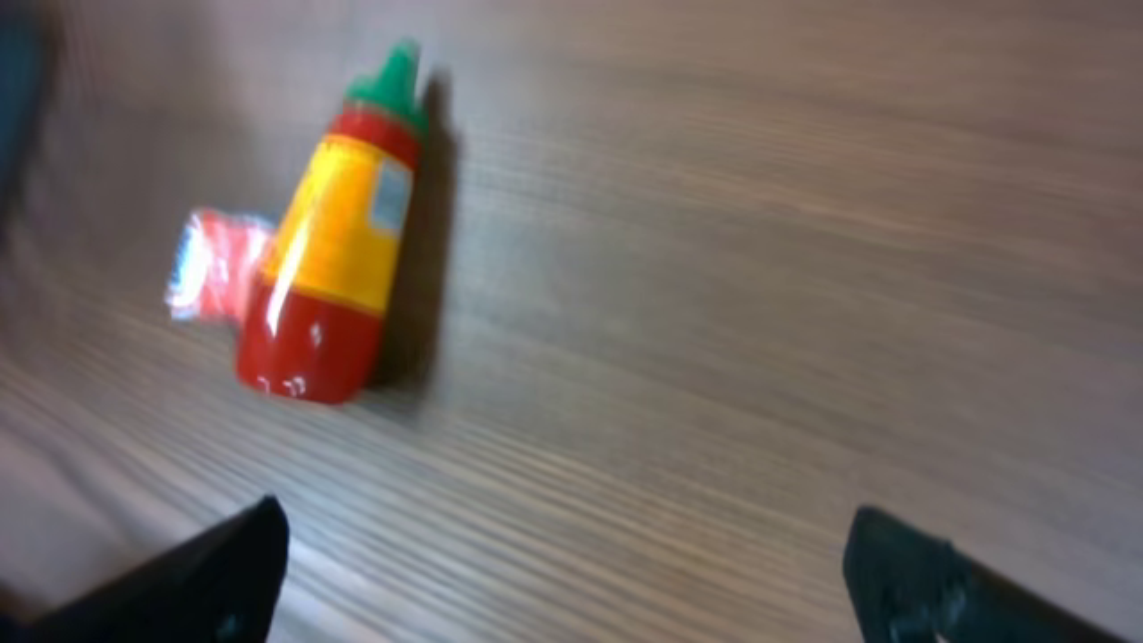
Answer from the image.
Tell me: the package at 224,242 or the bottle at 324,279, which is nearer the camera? The bottle
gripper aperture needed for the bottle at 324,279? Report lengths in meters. About 0.052 meters
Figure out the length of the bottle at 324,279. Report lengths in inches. About 6.2 inches
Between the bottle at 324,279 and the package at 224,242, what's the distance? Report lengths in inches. About 3.7 inches
